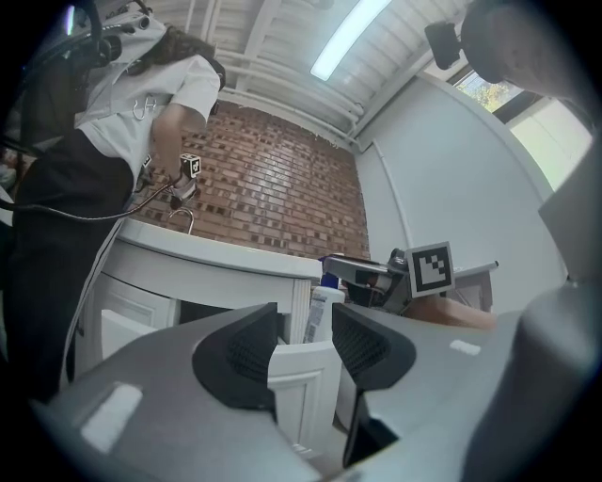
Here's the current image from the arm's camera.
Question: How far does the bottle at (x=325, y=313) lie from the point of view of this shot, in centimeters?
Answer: 18.3

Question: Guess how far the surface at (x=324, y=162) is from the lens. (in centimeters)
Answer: 140.6

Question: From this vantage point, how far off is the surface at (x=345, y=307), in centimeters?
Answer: 8.5

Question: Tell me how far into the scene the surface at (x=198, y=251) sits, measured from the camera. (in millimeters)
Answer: 270

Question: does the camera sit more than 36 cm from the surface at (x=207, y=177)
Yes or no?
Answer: Yes.

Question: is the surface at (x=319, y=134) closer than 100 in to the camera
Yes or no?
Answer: Yes.

